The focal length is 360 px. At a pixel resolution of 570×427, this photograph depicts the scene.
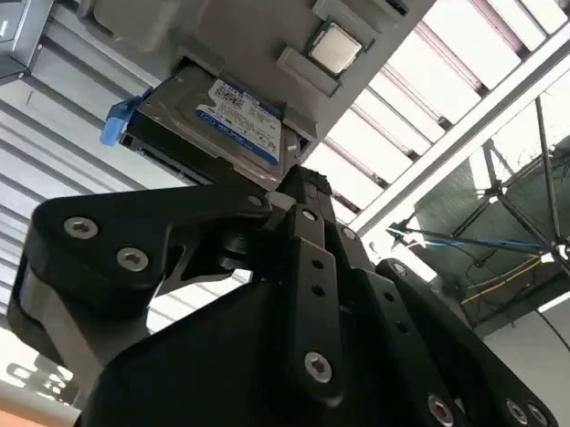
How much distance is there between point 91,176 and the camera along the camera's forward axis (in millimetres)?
374

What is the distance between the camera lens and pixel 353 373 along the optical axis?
0.076m

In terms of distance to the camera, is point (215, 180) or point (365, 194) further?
point (365, 194)

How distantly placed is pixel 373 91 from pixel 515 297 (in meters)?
1.631

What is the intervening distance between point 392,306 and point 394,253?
4.691 ft

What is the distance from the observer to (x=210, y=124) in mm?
211

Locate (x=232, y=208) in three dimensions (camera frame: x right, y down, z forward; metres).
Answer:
(-0.015, -0.001, 0.102)

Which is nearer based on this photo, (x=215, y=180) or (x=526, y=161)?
(x=215, y=180)

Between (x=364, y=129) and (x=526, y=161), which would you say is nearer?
(x=364, y=129)

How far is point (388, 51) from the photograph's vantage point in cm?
29.4

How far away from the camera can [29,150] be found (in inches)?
14.12

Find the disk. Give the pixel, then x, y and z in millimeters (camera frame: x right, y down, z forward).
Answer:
[233, 119], at (-34, -61, 237)

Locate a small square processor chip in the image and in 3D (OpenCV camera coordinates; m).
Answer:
(336,48), at (0.041, -0.130, 0.284)

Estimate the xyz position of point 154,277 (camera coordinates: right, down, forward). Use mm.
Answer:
(-25, 13, 71)

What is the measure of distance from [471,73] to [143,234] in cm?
32.7

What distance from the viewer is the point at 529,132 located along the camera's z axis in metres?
1.180

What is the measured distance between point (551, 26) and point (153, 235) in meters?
0.356

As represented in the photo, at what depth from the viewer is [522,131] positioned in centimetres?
118.0

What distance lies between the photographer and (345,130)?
34.0 cm
